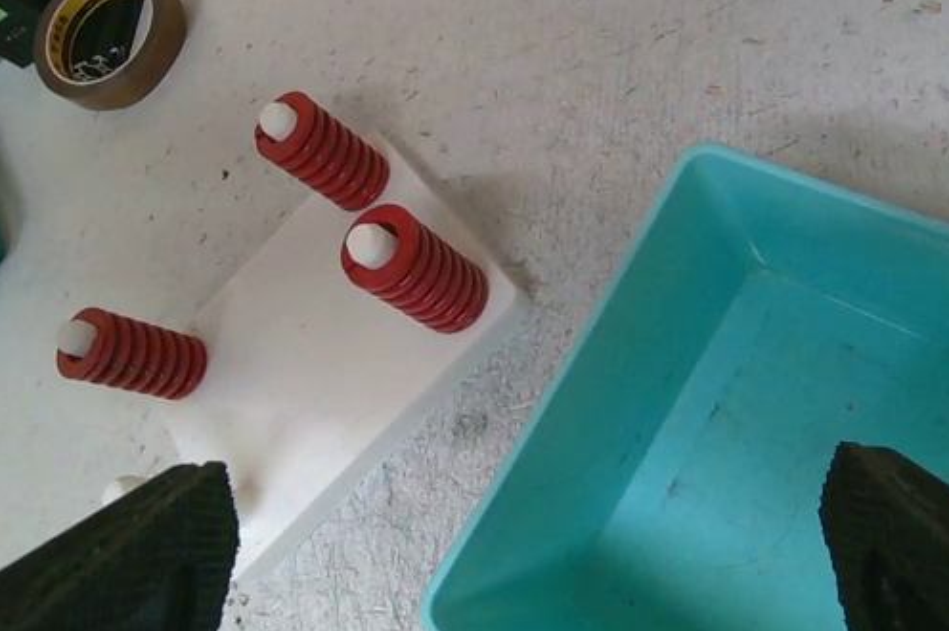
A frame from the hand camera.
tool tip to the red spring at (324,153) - 0.220 m
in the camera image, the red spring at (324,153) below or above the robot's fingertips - above
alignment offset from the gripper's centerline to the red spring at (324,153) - left 0.077 m; down 0.030 m
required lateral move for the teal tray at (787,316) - right
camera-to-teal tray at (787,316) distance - 0.237 m
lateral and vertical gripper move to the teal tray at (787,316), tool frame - right 0.086 m; down 0.057 m
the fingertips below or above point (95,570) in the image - above
